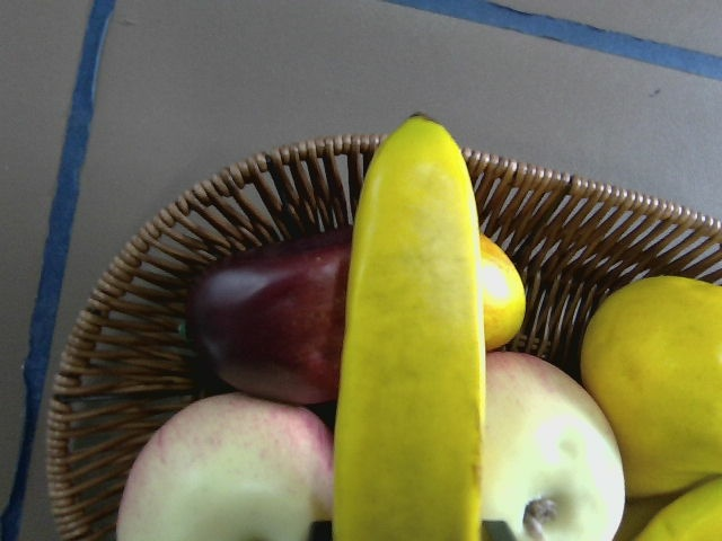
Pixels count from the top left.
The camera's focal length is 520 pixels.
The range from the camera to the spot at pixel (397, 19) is 22.5 cm.
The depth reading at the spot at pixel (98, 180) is 22.1 cm.
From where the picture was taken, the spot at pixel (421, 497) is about 12.8 cm away.
